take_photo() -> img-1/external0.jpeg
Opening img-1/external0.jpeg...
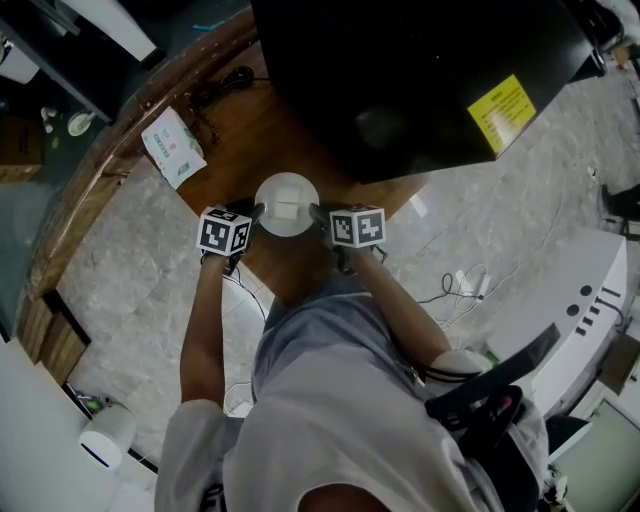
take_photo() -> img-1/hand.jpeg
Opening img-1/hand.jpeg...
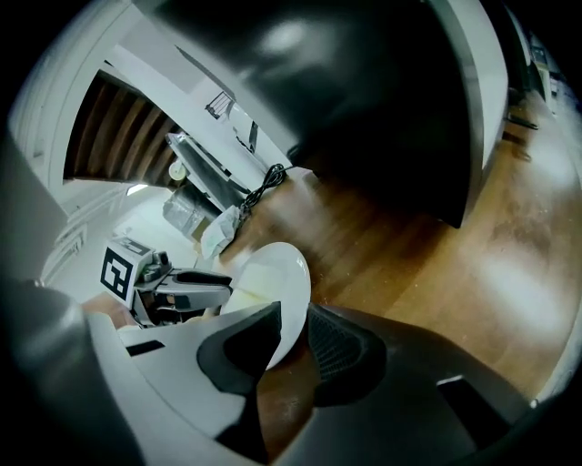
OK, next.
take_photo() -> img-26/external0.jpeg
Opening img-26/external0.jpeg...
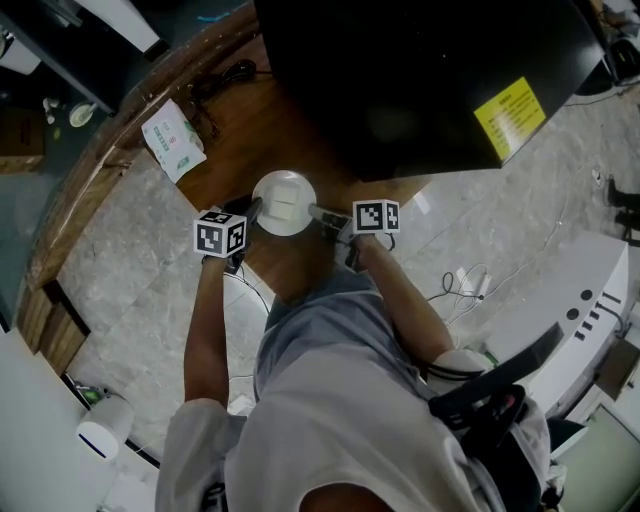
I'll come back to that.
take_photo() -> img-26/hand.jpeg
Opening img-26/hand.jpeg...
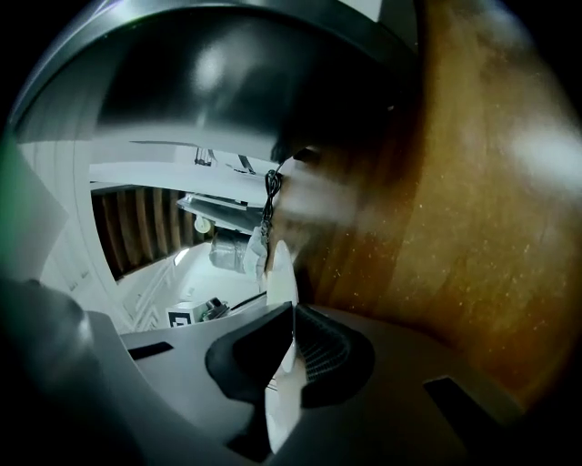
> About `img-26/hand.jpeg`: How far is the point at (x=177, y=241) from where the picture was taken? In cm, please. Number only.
272.1
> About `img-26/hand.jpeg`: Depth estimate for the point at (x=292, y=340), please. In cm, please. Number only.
9.7
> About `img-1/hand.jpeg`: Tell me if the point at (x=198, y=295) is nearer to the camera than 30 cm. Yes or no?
yes
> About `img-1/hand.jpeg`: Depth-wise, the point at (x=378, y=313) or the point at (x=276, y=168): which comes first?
point at (x=378, y=313)
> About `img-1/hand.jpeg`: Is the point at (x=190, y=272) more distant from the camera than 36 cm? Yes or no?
no
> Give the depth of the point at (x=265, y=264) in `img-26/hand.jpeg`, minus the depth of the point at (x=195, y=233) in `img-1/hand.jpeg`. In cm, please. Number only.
-138.8
